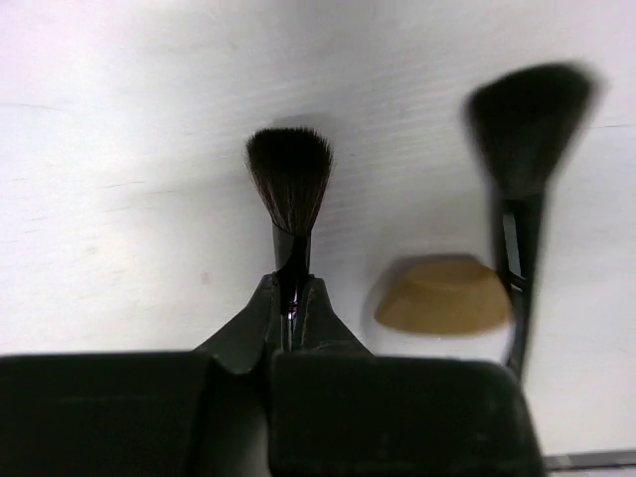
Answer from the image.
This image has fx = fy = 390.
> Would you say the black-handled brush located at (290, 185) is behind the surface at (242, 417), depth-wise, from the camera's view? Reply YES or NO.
YES.
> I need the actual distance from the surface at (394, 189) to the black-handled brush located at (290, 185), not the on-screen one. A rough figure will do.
It's about 39 mm.
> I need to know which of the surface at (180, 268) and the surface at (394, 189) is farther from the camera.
That's the surface at (180, 268).
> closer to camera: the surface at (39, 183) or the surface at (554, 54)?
It's the surface at (554, 54).
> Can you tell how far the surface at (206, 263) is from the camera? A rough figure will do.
Its depth is about 169 mm.
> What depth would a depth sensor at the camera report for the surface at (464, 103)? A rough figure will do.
Close to 127 mm.
